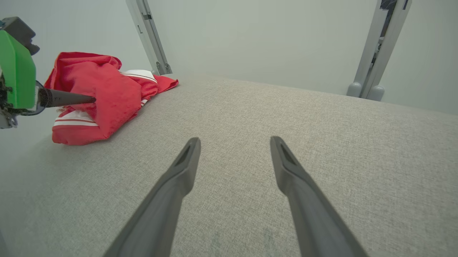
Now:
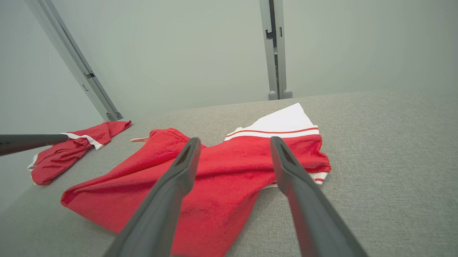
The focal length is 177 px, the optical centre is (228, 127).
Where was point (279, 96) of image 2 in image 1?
[363, 92]
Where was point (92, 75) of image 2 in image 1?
[149, 17]
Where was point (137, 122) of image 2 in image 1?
[185, 84]
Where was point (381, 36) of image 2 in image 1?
out of view
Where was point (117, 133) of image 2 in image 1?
[160, 92]
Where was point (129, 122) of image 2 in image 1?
[176, 81]
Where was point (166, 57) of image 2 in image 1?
[233, 9]
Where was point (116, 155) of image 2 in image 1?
[152, 121]
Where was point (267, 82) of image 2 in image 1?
[355, 69]
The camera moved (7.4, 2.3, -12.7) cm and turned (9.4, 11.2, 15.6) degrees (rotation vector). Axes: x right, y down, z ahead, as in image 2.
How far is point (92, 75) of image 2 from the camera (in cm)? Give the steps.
In image 1: (149, 17)
Lens distortion: small
Corrected for the turn = (149, 17) rotated by (-9.4, -11.2, -15.6) degrees = (86, 73)
Shift in x = 86 - 92 = -6 px, too small to triangulate
Depth by eye ≈ 100.4 cm
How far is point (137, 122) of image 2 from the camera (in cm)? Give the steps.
In image 1: (185, 84)
Lens distortion: small
Corrected for the turn = (185, 84) rotated by (-9.4, -11.2, -15.6) degrees = (141, 130)
Shift in y = 130 - 122 = 8 px, too small to triangulate
Depth by eye ≈ 57.2 cm
